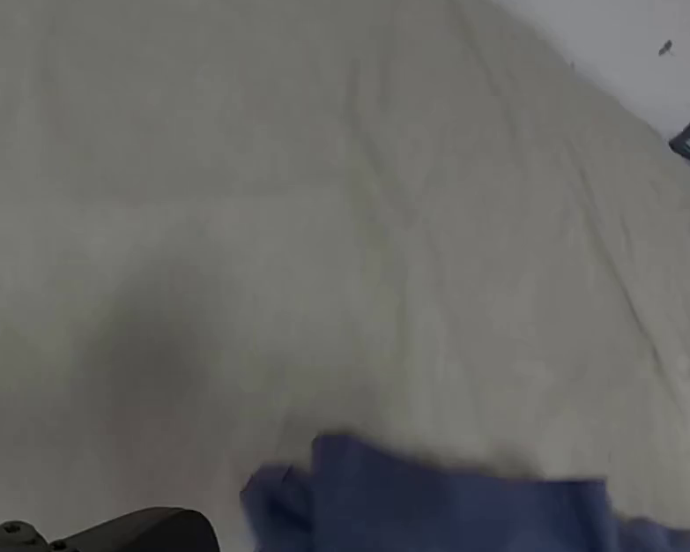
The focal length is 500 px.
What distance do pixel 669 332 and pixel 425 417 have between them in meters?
0.36

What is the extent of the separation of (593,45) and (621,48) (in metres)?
0.07

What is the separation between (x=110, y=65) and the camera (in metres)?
0.30

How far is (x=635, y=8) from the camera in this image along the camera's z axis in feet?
2.93

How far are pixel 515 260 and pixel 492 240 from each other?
0.03m

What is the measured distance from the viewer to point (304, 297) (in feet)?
0.91

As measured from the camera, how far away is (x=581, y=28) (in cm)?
96.6

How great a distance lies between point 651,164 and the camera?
80.3 centimetres

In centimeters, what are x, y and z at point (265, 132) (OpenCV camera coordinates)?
(-5.7, -9.5, 33.4)

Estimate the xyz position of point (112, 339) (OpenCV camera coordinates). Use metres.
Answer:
(-0.108, 0.028, 0.218)

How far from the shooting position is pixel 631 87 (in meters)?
1.03

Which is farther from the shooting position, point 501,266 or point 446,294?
point 501,266

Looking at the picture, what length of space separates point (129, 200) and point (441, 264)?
8.02 inches

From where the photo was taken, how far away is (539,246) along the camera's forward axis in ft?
1.38

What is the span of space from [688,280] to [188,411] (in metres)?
0.64

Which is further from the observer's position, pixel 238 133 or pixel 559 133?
pixel 559 133

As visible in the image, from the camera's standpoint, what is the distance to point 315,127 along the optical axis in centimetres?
36.0

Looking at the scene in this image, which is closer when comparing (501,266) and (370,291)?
(370,291)

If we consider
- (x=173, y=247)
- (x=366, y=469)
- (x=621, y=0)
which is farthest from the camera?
(x=621, y=0)

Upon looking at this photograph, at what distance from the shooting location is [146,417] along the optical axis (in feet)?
0.68

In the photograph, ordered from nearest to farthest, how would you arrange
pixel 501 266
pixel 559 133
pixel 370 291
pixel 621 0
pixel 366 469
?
pixel 366 469
pixel 370 291
pixel 501 266
pixel 559 133
pixel 621 0

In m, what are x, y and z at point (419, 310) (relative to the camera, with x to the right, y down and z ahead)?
(0.045, 0.022, 0.309)

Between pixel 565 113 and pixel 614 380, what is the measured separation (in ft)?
1.58
